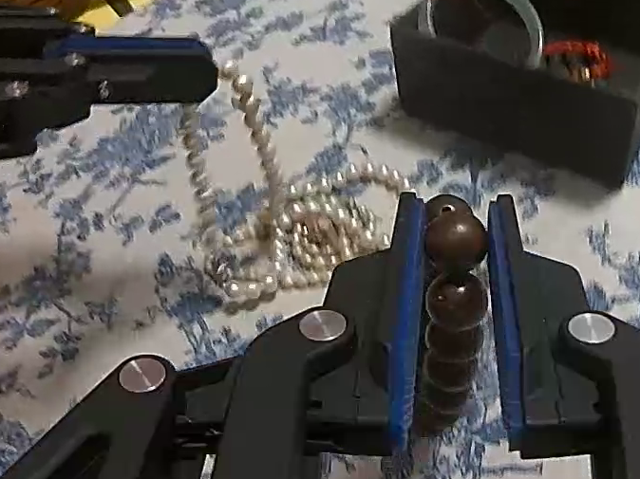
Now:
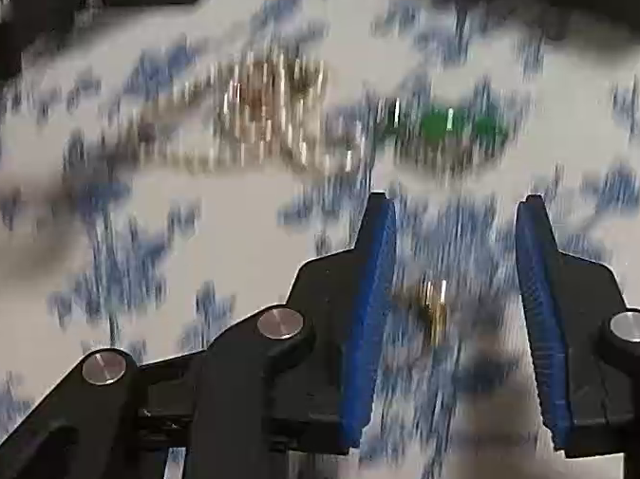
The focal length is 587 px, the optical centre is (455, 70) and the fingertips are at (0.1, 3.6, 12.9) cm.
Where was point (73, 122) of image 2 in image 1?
[159, 245]
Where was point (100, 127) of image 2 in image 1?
[185, 250]
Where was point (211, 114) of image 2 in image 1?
[284, 245]
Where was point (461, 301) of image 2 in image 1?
[484, 379]
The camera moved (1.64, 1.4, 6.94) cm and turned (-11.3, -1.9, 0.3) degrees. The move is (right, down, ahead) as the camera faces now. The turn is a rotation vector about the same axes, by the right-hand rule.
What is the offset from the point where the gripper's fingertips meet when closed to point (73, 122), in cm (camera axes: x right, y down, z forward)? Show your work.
In image 1: (159, 245)
Lens distortion: too large to triangulate
Estimated depth ≈ 19.5 cm
Right of the camera ≈ -15.1 cm
Down from the camera ≈ 2.1 cm
Offset = (right, down, depth) − fingertips = (-15.1, 2.1, 19.5) − (0.1, 3.6, 12.9) = (-15.2, -1.5, 6.6) cm
If I closed now, would that point be between the fingertips? no
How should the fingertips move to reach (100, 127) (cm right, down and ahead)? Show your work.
In image 1: (185, 250)
Lens distortion: too large to triangulate
Estimated depth ≈ 19.2 cm
Right of the camera ≈ -13.5 cm
Down from the camera ≈ 2.2 cm
Offset = (right, down, depth) − fingertips = (-13.5, 2.2, 19.2) − (0.1, 3.6, 12.9) = (-13.6, -1.4, 6.3) cm
If I closed now, would that point be between the fingertips? no
